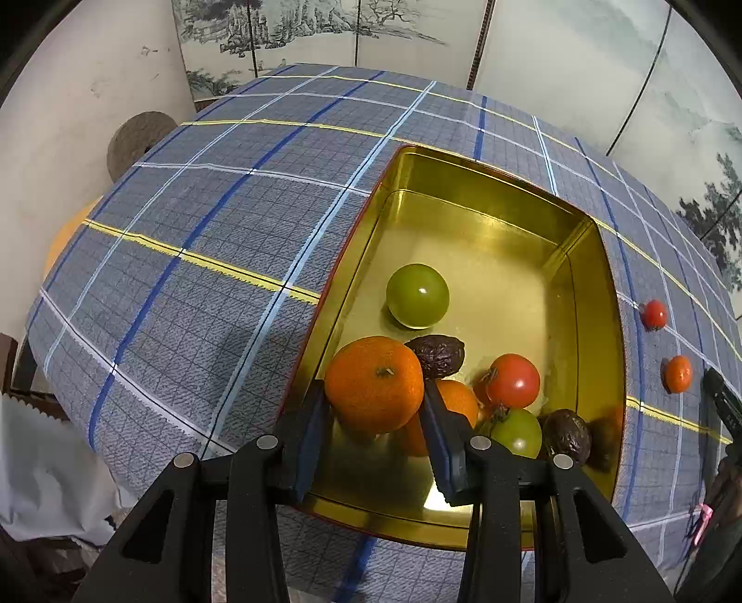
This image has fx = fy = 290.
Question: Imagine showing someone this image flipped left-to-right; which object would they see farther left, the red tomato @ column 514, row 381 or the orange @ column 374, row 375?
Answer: the red tomato

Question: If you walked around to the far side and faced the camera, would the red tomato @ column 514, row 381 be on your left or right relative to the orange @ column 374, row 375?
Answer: left

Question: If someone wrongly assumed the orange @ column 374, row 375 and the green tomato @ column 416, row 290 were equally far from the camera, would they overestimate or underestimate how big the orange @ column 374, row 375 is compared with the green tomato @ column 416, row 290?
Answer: overestimate

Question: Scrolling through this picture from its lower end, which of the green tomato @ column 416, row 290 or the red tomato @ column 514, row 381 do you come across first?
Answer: the red tomato

